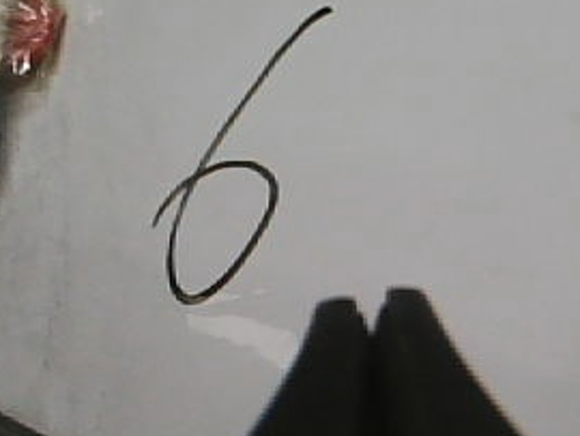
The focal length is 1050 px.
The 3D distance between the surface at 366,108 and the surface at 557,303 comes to 0.083 m.
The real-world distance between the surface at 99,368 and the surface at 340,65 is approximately 0.120 m.
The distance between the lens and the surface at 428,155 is 0.287 m.
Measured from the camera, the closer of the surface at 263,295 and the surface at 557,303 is the surface at 557,303.
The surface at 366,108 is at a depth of 0.303 m.
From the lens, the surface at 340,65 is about 0.312 m away.
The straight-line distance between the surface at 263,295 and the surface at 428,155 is 0.064 m.
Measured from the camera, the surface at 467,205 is 0.277 m away.
